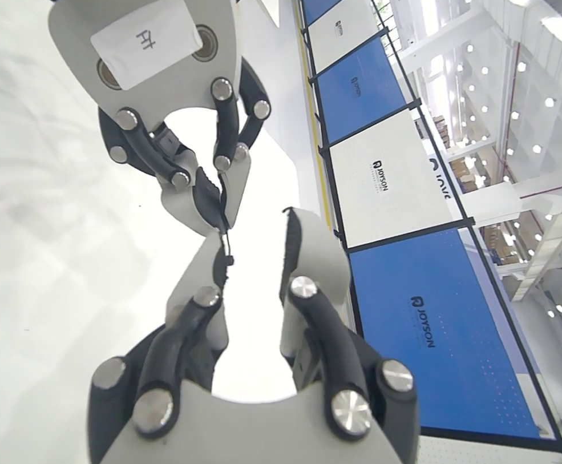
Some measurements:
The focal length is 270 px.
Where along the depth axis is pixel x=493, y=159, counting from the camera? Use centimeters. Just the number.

523

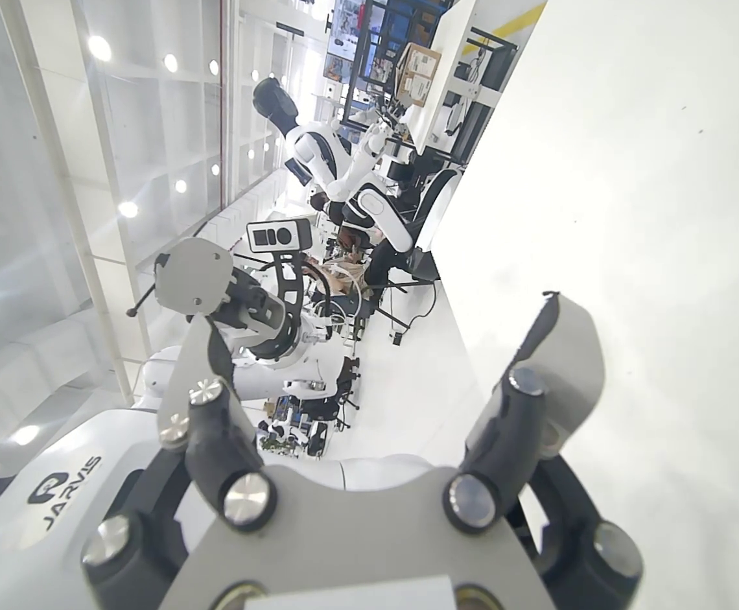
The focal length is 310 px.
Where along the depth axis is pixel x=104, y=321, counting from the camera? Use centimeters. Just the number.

407

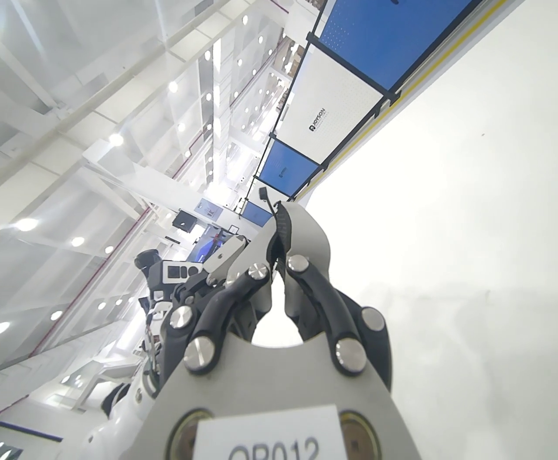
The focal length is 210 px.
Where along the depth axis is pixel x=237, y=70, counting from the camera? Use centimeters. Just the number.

716

